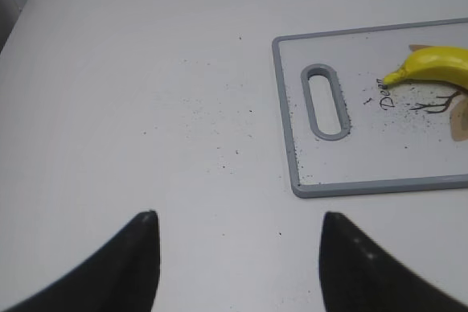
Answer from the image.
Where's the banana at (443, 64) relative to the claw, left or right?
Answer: right
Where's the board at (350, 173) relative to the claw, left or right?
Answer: right
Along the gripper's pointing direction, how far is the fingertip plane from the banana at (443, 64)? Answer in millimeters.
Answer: 310 mm
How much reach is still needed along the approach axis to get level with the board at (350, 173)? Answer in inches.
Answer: 9.3 in
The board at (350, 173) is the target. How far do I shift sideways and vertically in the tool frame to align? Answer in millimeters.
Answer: 107 mm right and 89 mm down
